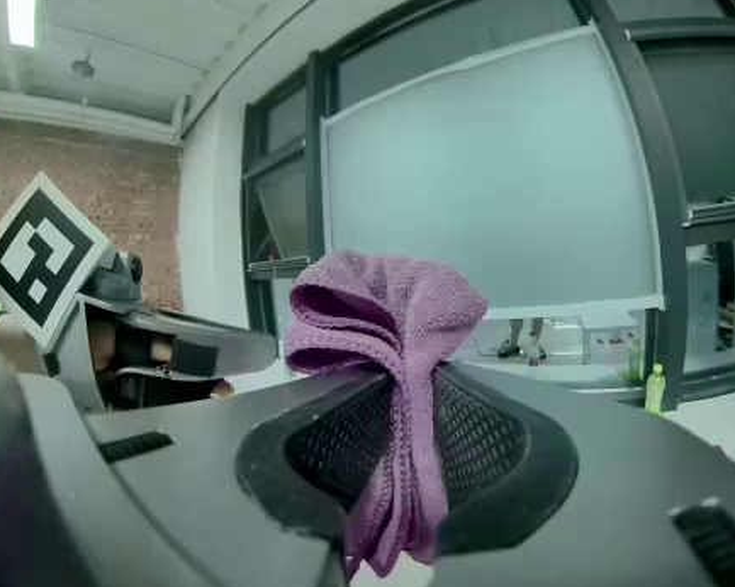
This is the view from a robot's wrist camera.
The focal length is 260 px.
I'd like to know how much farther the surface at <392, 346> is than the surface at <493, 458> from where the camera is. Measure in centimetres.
3.4

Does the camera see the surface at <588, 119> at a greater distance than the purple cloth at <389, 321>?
yes

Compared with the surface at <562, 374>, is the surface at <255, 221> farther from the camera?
yes

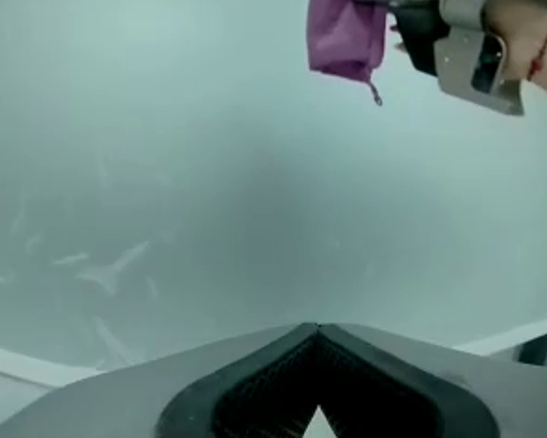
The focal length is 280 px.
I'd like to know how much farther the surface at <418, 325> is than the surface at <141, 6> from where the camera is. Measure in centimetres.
12.2

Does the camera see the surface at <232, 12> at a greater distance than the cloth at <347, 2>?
yes

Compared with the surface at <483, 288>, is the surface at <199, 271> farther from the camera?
no

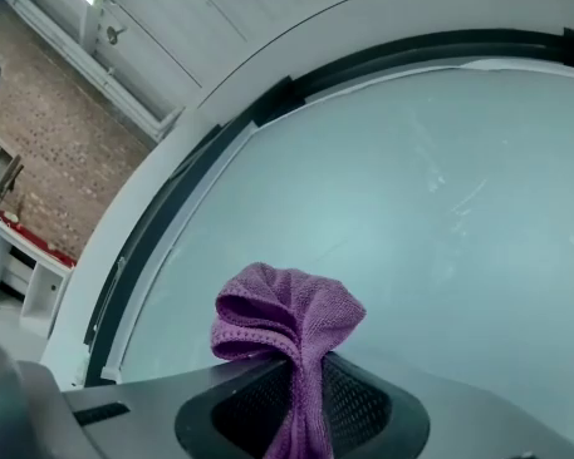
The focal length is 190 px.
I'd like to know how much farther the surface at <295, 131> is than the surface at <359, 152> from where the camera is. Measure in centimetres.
27.5

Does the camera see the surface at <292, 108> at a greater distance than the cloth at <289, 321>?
yes

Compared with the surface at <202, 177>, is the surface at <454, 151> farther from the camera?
no

